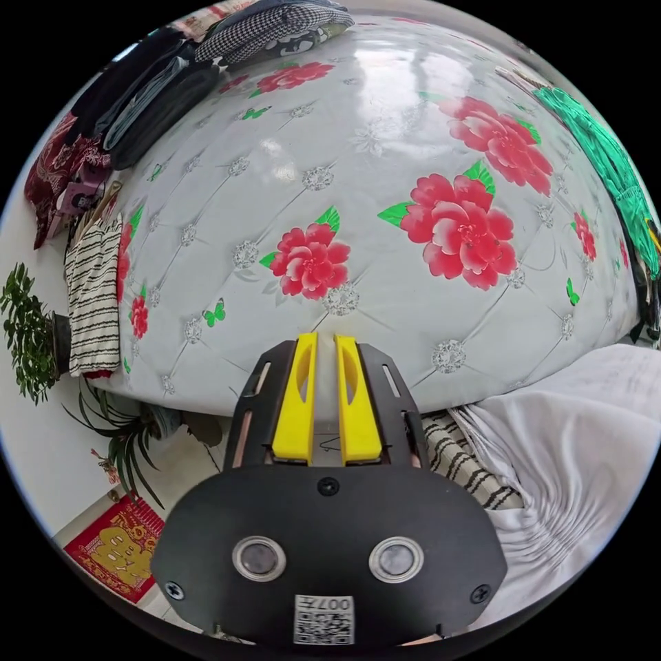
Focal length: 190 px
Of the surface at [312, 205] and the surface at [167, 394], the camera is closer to the surface at [312, 205].
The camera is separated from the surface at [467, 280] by 15.7 centimetres.
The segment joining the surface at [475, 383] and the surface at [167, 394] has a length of 43.4 centimetres.
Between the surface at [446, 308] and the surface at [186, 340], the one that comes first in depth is the surface at [446, 308].
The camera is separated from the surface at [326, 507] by 4.0 centimetres.
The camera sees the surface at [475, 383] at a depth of 16.6 centimetres.
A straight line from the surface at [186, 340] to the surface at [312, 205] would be 23.2 centimetres long.
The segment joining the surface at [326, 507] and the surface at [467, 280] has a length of 20.4 centimetres.
